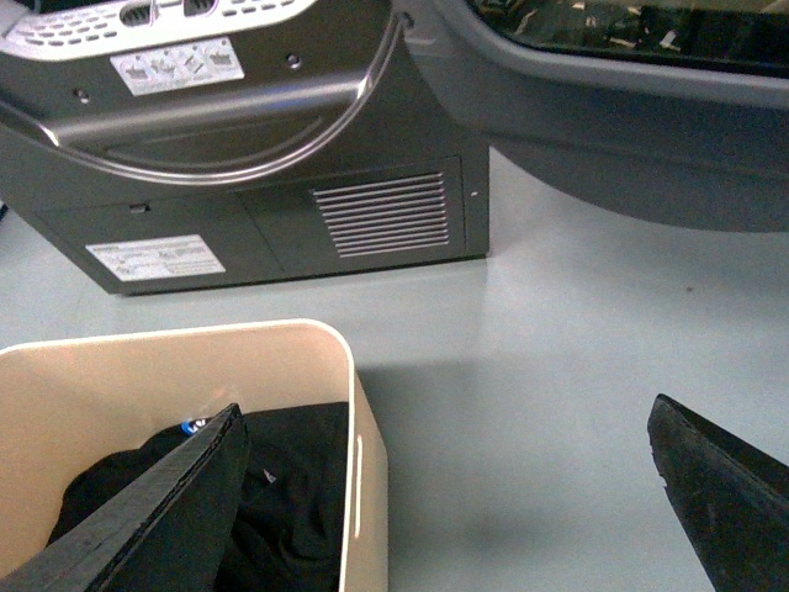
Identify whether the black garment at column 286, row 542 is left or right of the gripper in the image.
Left

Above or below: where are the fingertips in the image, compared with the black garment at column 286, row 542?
Above

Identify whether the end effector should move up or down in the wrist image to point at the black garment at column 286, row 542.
Down

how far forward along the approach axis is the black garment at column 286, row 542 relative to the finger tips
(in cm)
20.8 centimetres

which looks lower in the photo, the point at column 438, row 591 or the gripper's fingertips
The point at column 438, row 591

